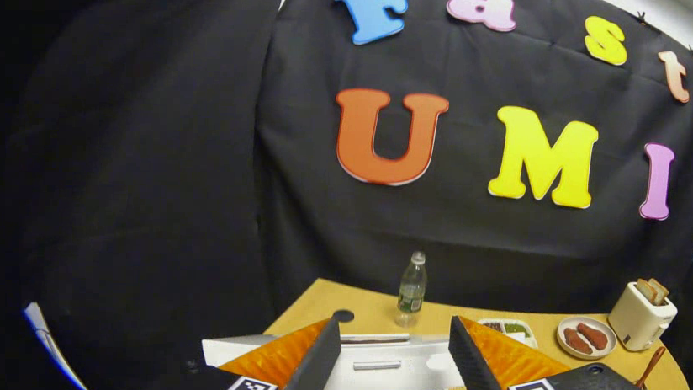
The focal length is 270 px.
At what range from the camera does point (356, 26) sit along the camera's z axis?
669 millimetres

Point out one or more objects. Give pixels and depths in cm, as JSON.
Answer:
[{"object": "bottle", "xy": [412, 291], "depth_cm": 51.6}]

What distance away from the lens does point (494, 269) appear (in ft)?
2.108

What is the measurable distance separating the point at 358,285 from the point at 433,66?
0.746 metres

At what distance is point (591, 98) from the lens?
481 millimetres

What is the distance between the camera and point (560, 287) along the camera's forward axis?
58.7 cm

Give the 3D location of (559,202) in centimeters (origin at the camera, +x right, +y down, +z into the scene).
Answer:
(58.2, 1.7, 57.1)

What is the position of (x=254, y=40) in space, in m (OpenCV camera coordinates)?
(-0.308, -0.520, 0.652)

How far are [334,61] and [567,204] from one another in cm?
82.8

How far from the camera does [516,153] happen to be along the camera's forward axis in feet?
1.967

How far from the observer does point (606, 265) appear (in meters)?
0.528

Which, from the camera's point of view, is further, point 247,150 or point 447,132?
point 247,150

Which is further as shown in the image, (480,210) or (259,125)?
(259,125)

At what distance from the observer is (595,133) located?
0.498 m

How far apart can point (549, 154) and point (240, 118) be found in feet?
2.852

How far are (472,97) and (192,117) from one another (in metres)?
0.733

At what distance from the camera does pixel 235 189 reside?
29.01 inches
